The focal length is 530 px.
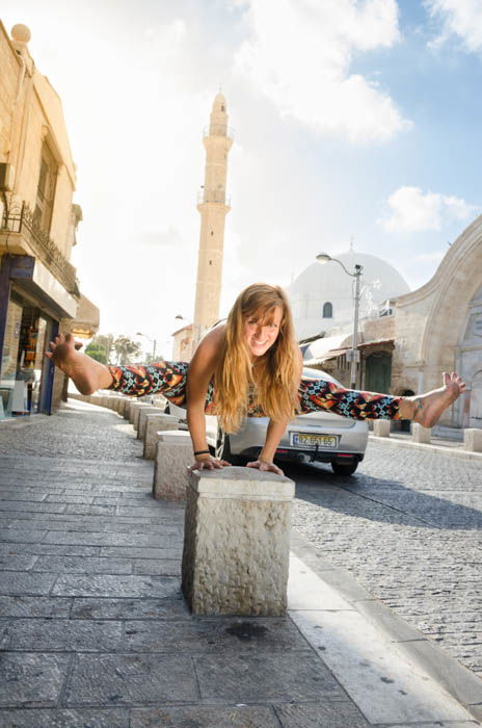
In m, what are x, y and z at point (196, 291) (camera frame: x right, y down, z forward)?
(-3.91, -6.40, 47.16)

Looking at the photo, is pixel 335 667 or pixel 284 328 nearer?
pixel 335 667

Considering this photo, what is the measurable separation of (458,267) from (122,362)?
5817cm

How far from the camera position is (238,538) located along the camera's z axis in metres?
2.66

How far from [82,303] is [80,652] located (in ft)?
73.0

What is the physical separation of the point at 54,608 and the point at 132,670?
713 millimetres

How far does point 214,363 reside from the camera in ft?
9.96

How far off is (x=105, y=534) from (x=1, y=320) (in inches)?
363

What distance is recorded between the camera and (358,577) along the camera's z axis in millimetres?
3512

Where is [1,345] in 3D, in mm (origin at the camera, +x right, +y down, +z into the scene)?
(-5391, -409, 11977)

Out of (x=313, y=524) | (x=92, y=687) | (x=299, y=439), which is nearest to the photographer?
(x=92, y=687)

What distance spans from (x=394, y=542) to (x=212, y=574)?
2.41 meters

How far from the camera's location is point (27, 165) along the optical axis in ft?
41.3

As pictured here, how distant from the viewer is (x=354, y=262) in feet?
174

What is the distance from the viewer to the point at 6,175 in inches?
433

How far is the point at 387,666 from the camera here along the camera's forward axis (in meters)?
2.20

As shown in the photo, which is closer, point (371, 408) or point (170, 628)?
point (170, 628)

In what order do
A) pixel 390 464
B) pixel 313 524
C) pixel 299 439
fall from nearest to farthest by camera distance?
pixel 313 524, pixel 299 439, pixel 390 464

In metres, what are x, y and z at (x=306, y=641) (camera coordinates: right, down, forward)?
(0.30, 1.24, 2.38)

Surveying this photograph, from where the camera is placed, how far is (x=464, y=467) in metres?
11.0

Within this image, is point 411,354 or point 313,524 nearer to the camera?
point 313,524

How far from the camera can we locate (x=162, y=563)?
3.35m

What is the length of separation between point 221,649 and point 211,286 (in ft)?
148
